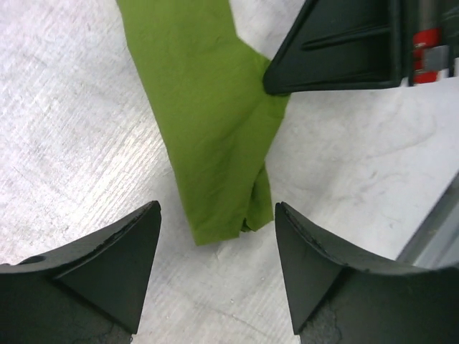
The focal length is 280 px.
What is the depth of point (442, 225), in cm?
21.7
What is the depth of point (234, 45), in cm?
17.5
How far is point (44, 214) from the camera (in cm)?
17.7
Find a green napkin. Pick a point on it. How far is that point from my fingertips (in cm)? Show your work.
Where the fingertips would meet: at (218, 207), depth ~ 14.9 cm
Green napkin: at (219, 121), depth ~ 17.1 cm
Forward = object depth - fingertip depth = 17.1 - 14.9 = 2.2 cm
Right of the fingertips ~ 0.0 cm
Down from the fingertips ~ -5.0 cm
Distance = sqrt(forward**2 + right**2 + down**2) = sqrt(2.2**2 + 0.0**2 + (-5.0)**2) = 5.5 cm
